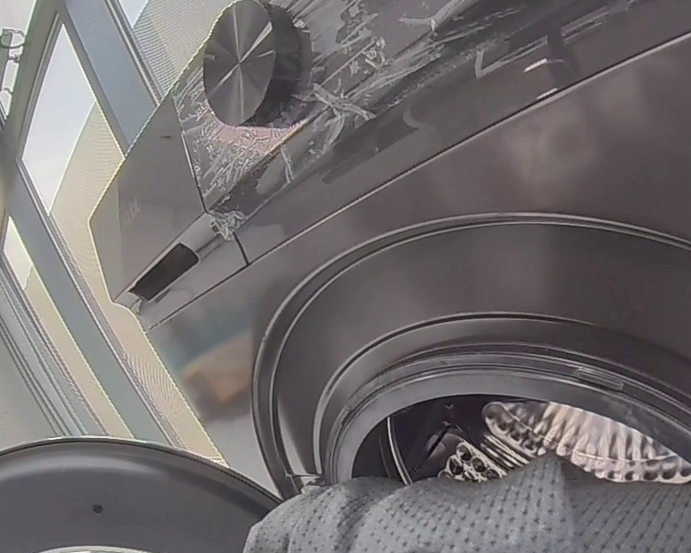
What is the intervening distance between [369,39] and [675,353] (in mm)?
176

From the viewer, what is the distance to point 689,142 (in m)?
0.124

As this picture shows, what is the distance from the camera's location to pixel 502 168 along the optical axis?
16.7 centimetres

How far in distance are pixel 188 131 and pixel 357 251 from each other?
0.132 meters

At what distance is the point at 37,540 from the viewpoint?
29.5cm

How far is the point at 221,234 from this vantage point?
0.278 metres

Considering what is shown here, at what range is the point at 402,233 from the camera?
0.206 meters

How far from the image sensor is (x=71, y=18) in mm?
1281

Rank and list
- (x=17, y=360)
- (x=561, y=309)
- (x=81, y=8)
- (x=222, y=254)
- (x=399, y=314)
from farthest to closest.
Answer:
1. (x=17, y=360)
2. (x=81, y=8)
3. (x=222, y=254)
4. (x=399, y=314)
5. (x=561, y=309)

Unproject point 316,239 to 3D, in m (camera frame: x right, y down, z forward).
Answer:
(-0.015, -0.019, 0.237)

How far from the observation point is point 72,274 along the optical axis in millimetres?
2432

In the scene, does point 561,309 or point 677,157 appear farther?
point 561,309

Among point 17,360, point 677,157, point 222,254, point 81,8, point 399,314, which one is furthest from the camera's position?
point 17,360

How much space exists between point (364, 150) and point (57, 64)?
2078mm

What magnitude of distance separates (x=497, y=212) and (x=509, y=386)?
0.278 ft

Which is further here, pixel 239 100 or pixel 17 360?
pixel 17 360

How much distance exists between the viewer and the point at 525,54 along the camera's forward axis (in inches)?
5.67

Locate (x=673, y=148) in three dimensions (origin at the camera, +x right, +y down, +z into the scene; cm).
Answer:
(10.6, -4.5, 12.8)

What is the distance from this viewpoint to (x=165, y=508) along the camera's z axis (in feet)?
1.064

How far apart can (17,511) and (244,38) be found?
1.224ft

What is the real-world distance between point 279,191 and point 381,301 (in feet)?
0.257

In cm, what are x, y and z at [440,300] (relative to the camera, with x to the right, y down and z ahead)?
(4.6, 1.1, 22.0)

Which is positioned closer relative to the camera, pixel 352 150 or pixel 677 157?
pixel 677 157
